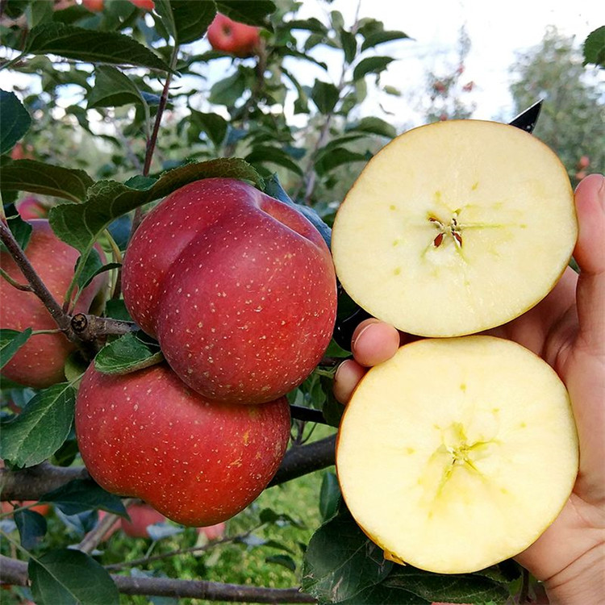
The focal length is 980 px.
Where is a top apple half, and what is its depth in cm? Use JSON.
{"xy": [455, 229], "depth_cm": 35.8}
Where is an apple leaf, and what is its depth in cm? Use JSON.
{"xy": [133, 197], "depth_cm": 33.7}
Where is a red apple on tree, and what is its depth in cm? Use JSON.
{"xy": [231, 289], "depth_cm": 31.0}
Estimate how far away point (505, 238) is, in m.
0.352
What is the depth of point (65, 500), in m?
0.441
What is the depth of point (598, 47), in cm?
40.5
